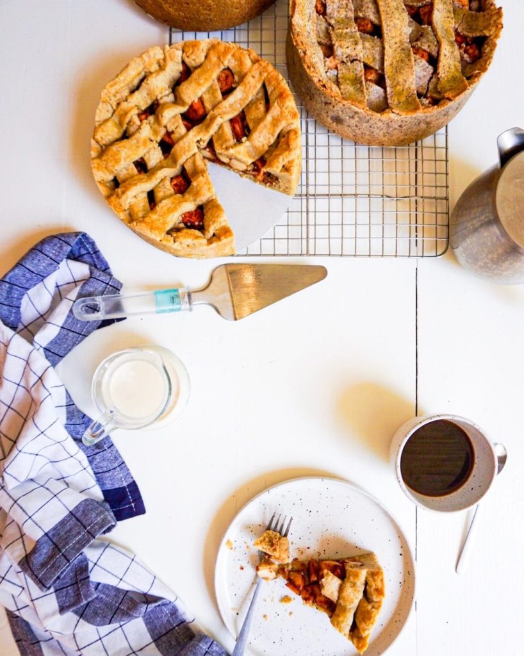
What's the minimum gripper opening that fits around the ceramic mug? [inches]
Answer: Approx. 3.6 in.
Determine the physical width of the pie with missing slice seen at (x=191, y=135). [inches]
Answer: Approx. 7.9 in.
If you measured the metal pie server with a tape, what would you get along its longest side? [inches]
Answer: Approx. 9.9 in.
